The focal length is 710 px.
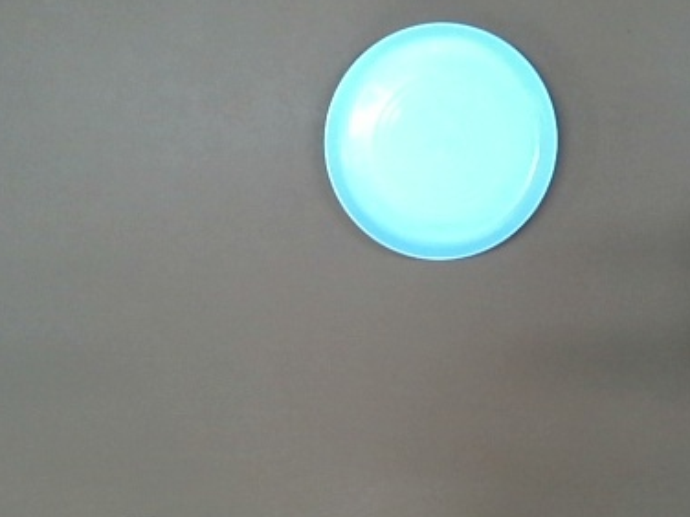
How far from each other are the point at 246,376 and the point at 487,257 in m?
0.238

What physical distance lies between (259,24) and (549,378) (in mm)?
382

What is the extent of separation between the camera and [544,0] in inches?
21.88

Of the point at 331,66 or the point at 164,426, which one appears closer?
the point at 331,66

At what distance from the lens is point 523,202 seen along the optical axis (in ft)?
1.862

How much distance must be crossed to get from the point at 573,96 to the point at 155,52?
13.63 inches

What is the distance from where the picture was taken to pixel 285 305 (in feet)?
2.058

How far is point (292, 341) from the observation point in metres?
0.631

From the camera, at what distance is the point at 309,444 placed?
25.26 inches

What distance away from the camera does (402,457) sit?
0.628 metres

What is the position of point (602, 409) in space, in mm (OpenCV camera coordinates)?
(223, 131, 591)

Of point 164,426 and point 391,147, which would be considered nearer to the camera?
point 391,147

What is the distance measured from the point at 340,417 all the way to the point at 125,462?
210 mm

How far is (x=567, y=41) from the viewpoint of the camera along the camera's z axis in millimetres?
557

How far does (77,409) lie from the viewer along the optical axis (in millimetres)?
675

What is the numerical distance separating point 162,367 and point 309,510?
187 mm

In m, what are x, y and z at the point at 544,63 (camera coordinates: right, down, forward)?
(0.159, -0.156, 0.562)

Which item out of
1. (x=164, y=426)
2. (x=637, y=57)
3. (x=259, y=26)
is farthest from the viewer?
(x=164, y=426)

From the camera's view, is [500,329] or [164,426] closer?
[500,329]

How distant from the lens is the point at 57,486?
2.266 ft

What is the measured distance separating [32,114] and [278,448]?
0.361m

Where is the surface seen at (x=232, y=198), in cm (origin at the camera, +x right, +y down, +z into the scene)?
(-9.5, -5.0, 62.2)

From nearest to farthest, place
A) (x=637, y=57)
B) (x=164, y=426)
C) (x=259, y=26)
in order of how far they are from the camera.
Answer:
(x=637, y=57) → (x=259, y=26) → (x=164, y=426)
